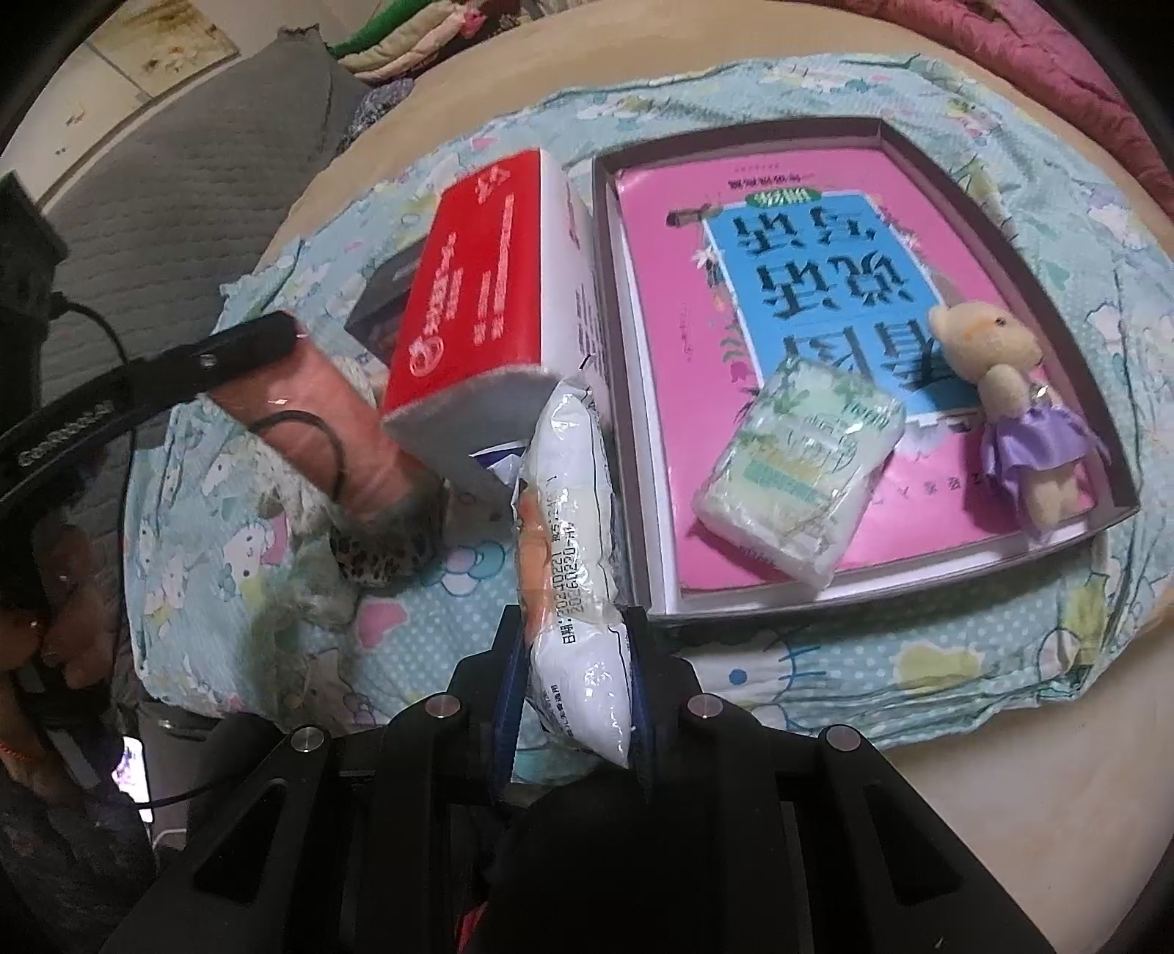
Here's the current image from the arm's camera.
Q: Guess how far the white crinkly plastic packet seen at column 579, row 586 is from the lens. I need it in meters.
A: 0.101 m
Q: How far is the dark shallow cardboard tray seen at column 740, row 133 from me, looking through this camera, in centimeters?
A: 22.2 cm
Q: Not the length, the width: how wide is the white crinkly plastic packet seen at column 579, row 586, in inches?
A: 0.9 in
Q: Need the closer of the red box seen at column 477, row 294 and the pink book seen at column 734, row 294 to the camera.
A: the red box
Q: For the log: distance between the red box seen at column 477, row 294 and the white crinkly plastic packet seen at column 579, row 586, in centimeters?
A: 11.7 cm
